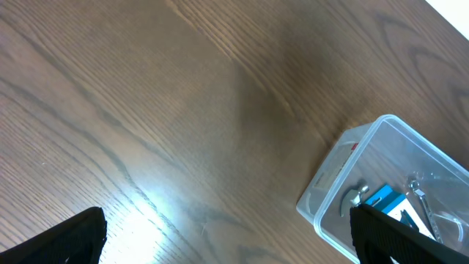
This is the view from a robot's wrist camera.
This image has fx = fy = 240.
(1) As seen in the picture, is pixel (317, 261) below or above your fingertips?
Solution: Below.
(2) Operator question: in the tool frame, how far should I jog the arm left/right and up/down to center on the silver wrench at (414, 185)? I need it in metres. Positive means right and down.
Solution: (+0.310, +0.192)
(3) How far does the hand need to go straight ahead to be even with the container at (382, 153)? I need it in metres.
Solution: 0.279
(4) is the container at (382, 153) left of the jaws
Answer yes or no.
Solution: No.
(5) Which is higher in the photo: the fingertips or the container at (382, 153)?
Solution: The container at (382, 153).
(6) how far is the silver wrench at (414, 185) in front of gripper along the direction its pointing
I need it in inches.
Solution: 10.1
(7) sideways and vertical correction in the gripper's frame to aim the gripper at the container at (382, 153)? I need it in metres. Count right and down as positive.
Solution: (+0.251, +0.140)
